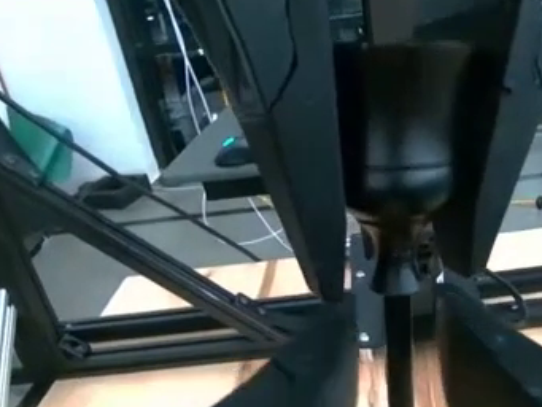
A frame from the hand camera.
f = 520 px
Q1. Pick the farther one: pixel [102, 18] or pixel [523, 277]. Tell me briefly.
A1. Farther: pixel [102, 18]

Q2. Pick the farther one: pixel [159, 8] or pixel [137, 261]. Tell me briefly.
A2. Farther: pixel [159, 8]

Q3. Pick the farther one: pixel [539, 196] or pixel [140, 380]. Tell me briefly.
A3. Farther: pixel [539, 196]

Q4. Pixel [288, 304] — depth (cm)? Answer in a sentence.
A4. That's 53.8 cm.

